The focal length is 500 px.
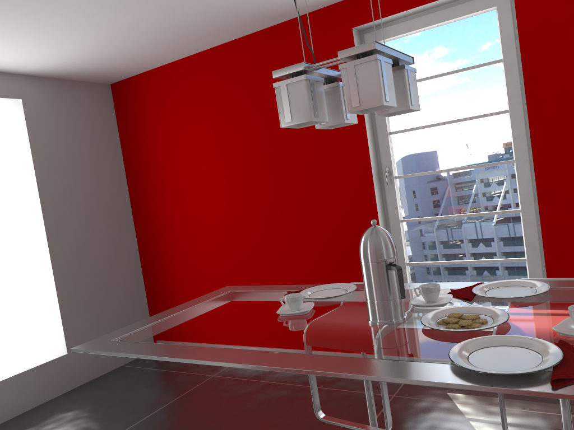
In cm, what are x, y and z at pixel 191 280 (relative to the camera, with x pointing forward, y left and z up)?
(449, 86, -59)

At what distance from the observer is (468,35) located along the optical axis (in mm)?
3115

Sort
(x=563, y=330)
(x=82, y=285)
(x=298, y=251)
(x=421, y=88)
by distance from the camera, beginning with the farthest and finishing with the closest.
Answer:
(x=82, y=285) > (x=298, y=251) > (x=421, y=88) > (x=563, y=330)

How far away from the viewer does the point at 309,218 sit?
375cm

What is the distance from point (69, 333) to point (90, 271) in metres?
0.55

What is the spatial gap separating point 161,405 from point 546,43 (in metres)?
3.37

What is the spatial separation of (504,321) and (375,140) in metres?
2.46

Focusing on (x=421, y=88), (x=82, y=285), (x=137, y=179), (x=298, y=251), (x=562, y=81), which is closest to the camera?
(x=562, y=81)

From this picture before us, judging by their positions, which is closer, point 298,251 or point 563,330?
point 563,330

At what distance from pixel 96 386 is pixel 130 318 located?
72 centimetres

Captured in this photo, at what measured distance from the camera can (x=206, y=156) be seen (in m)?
4.21

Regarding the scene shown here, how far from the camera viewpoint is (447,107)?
10.6 ft

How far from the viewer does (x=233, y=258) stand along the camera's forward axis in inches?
165

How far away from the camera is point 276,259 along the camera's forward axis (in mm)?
3969

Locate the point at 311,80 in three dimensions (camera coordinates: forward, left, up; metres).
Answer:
(1.32, -0.07, 0.36)

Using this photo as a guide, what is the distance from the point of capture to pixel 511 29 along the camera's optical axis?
117 inches

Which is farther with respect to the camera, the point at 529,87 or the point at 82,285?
the point at 82,285

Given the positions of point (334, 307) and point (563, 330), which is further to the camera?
point (334, 307)

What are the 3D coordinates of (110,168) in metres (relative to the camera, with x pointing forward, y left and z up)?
(4.63, 1.65, 0.43)

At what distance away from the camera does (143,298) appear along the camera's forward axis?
4.82 meters

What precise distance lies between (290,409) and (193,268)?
5.70ft

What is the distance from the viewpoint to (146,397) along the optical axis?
3.71 m

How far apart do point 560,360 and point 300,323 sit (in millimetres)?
731
